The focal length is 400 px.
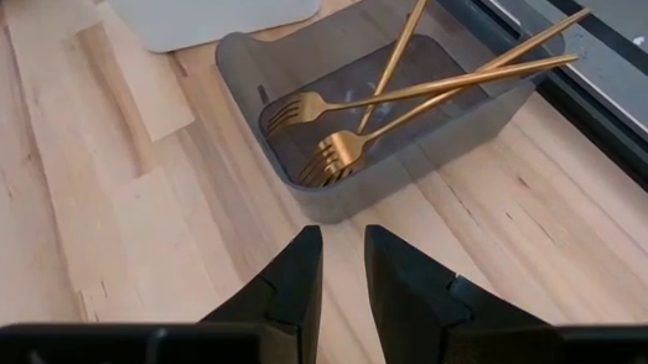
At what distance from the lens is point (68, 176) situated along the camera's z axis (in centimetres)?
32.8

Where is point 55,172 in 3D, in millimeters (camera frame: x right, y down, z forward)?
(-228, -8, 331)

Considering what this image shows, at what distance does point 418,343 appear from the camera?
2.99 inches

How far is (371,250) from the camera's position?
10.3cm

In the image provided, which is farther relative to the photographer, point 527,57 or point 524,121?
point 524,121

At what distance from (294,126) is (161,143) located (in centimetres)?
12.0

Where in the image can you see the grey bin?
[289, 175]

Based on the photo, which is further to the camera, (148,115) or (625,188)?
(148,115)

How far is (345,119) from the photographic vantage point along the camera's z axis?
1.010ft

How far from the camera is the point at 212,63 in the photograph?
36.9 cm

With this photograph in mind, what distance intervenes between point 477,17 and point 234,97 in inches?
7.43

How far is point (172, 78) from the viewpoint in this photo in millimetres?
366

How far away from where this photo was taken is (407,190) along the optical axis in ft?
0.982

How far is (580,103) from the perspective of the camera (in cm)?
29.6

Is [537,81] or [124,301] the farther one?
[124,301]

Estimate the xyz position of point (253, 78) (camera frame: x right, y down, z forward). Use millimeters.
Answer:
(-55, -80, 306)

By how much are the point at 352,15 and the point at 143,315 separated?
270mm

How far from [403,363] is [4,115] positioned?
1.426 ft
